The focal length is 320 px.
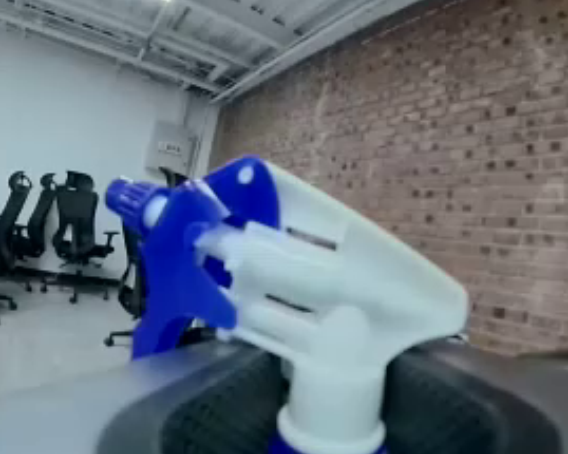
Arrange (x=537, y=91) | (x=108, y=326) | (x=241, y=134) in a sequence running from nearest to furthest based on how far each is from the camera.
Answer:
1. (x=537, y=91)
2. (x=108, y=326)
3. (x=241, y=134)

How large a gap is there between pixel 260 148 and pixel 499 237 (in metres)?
2.102

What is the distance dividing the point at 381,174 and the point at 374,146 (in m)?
0.179

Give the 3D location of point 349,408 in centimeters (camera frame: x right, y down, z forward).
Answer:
(1.7, 4.9, 8.1)

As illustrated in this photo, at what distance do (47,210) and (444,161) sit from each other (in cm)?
353.9

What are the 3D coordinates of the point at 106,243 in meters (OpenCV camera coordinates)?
(-1.763, 0.204, 3.025)

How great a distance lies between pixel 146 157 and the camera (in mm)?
3469

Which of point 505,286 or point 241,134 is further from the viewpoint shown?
point 241,134

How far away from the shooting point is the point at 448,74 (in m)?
1.329

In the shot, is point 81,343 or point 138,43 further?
point 138,43

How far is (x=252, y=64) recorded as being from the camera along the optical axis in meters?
3.128

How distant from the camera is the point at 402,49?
1.588 m

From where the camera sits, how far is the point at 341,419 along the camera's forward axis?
81 millimetres

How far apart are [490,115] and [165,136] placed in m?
3.350

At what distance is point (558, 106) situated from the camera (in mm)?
911

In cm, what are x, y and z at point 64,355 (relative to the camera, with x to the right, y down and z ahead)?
(-140.3, 86.0, 183.6)

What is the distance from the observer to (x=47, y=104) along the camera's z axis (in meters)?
2.824

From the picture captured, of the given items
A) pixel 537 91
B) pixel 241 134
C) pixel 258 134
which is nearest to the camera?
pixel 537 91

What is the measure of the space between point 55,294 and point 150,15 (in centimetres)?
276.7

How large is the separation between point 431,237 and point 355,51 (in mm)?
1381

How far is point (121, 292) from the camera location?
211.0 centimetres

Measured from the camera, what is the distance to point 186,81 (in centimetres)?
333.8

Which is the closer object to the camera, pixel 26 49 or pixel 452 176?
pixel 452 176
